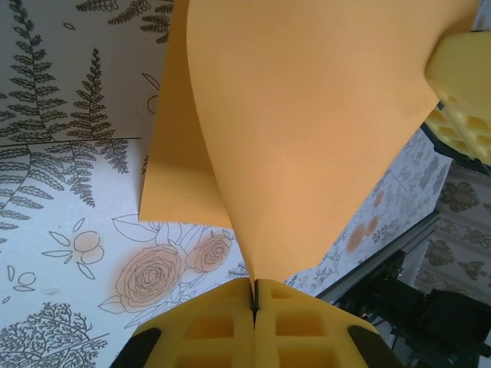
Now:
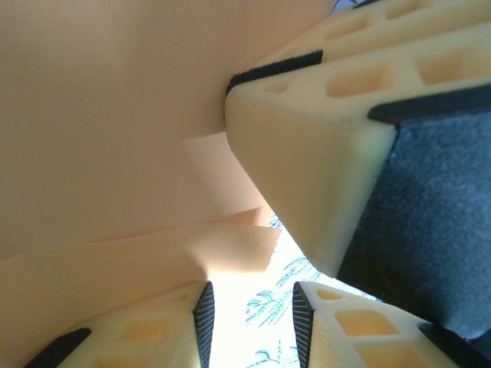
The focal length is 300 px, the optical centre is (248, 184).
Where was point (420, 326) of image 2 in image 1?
on the gripper
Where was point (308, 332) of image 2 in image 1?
on the gripper
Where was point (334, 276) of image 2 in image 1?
moved
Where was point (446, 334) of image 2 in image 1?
on the gripper
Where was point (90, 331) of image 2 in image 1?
on the gripper
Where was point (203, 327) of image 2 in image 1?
on the gripper
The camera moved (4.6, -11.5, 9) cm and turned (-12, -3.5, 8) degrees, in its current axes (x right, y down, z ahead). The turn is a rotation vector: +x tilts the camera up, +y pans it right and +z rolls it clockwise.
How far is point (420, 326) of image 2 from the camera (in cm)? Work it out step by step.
In image 1: it moves with the camera, so can't triangulate
Depth ≈ 6.1 cm
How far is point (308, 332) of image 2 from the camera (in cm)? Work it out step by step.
In image 1: it moves with the camera, so can't triangulate
Depth ≈ 7.3 cm
